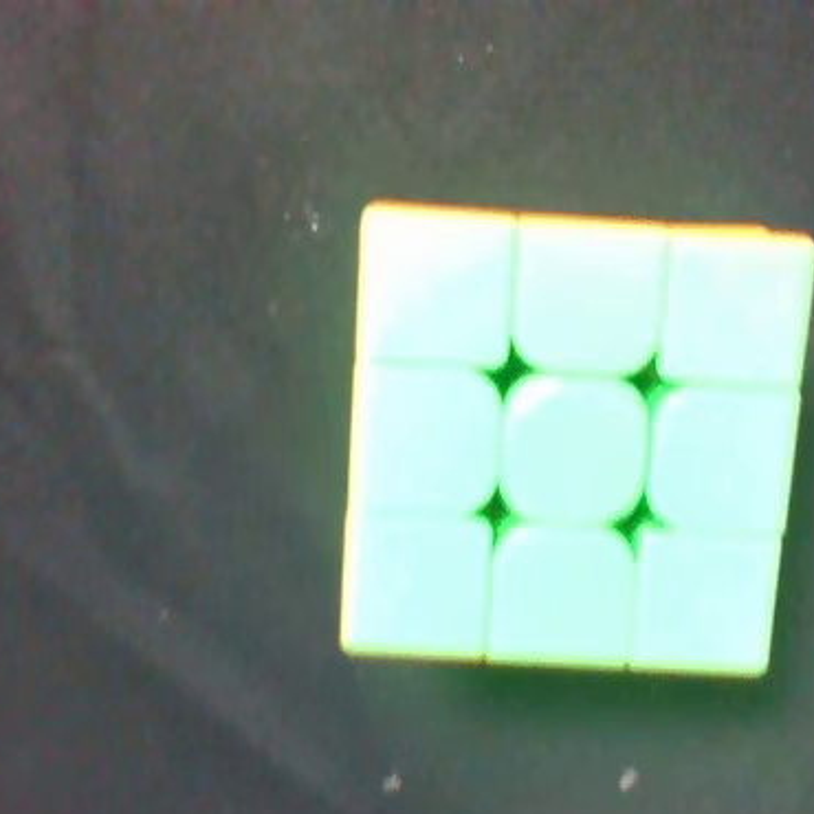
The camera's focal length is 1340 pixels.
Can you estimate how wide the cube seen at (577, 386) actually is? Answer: For the cube seen at (577, 386), the width is 57 mm.
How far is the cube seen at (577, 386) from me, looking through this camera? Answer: The distance from the camera to the cube seen at (577, 386) is 169 mm.
